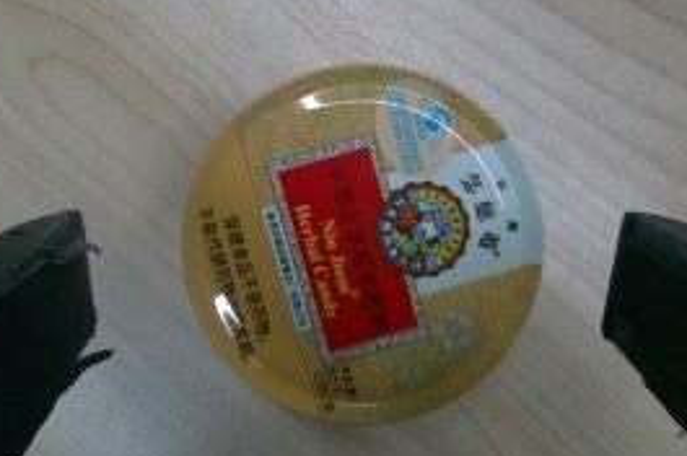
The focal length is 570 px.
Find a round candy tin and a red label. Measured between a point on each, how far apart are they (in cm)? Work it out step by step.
Round candy tin: pixel (366, 229), depth ~ 10.6 cm
Red label: pixel (333, 190), depth ~ 10.6 cm
Difference across the image ~ 1.0 cm
Depth difference = 10.6 - 10.6 = 0.0 cm
Distance = sqrt(difference across the image**2 + depth difference**2) = sqrt(1.0**2 + 0.0**2) = 1.0 cm
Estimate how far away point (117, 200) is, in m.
0.127
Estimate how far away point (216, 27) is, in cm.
12.6
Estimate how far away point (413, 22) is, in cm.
12.7
